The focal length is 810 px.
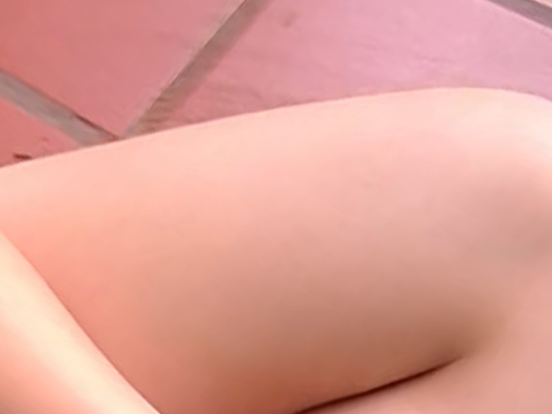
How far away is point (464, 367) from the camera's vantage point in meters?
0.280

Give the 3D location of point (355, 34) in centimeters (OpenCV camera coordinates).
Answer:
(5.6, -12.0, 58.9)

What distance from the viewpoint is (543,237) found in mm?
280

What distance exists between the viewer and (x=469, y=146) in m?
0.297

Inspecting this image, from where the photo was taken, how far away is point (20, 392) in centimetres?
26.0

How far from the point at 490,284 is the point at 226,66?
344 mm

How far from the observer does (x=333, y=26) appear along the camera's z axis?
590 mm

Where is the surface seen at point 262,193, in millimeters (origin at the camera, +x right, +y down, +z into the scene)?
(-5, -4, 305)

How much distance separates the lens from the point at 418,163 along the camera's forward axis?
0.960 feet

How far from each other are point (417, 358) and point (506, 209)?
60 millimetres

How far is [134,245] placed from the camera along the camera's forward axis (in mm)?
302

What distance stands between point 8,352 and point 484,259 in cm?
16.4

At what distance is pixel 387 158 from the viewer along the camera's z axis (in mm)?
298

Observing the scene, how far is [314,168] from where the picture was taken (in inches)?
12.00

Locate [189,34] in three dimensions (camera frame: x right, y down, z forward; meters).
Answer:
(-0.060, -0.119, 0.582)
